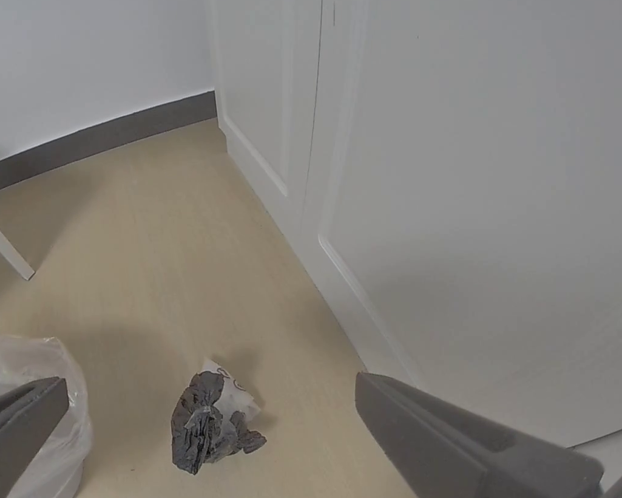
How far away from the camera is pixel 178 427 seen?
11.78 inches

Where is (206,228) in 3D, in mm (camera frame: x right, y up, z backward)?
(-220, 44, -642)

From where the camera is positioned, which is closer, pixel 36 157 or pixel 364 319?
pixel 364 319

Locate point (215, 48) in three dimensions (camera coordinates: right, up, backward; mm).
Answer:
(-172, 410, -546)

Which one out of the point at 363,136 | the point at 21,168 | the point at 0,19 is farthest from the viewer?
the point at 21,168

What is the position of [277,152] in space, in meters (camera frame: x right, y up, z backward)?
(-0.051, 0.156, -0.500)

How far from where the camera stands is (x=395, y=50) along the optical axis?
22.7cm

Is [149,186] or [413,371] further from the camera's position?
[149,186]

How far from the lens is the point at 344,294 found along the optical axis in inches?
18.45

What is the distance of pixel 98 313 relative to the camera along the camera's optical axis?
0.481 metres

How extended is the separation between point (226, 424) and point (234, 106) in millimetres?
561

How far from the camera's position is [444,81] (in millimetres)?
207

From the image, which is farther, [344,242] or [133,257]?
[133,257]

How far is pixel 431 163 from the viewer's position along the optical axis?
251 mm

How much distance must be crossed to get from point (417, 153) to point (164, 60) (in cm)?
76.3

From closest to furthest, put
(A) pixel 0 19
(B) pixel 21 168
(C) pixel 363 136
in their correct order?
(C) pixel 363 136, (A) pixel 0 19, (B) pixel 21 168

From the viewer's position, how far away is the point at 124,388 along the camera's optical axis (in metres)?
0.418

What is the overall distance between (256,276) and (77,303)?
0.354m

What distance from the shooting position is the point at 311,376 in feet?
1.616

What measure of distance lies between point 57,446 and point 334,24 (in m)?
0.482

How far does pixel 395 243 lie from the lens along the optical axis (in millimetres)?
330

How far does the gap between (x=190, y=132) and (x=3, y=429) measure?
3.146 feet

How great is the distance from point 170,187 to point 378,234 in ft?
1.842
